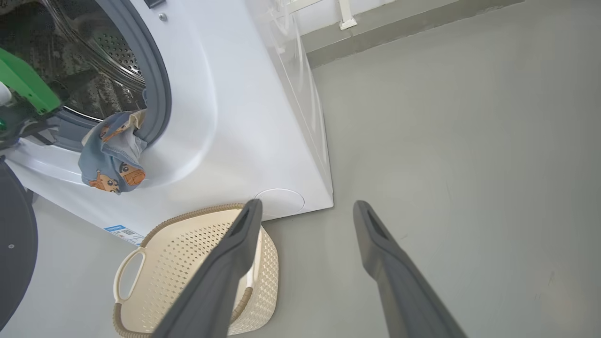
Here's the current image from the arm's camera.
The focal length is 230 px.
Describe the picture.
A robot's wrist camera looks down at a white front-loading washing machine with a printed blue cloth hanging from its opening, a beige basket on the grey floor, and a green and black device at the left edge.
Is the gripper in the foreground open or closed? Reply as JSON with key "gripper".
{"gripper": "open"}
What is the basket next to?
The basket is on the floor next to the white washing machine.
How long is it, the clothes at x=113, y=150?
4.8 inches.
